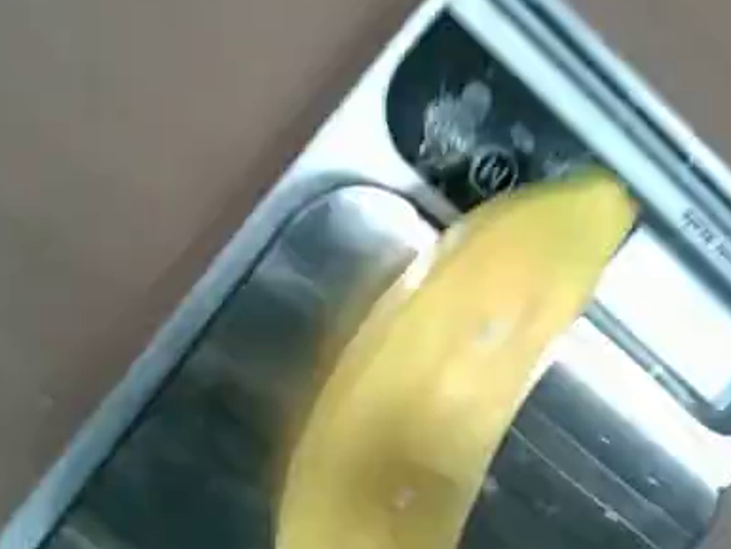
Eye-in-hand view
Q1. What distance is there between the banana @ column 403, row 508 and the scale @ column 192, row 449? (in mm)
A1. I'd say 57 mm.

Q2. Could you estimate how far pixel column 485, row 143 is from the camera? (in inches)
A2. The camera is 7.1 in from pixel column 485, row 143.

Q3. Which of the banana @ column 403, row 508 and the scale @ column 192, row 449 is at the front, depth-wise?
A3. The banana is closest.

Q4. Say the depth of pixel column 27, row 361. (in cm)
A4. Pixel column 27, row 361 sits about 20.0 cm away.

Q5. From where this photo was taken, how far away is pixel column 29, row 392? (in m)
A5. Close to 0.201 m.

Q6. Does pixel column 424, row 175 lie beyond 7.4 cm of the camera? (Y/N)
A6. Y

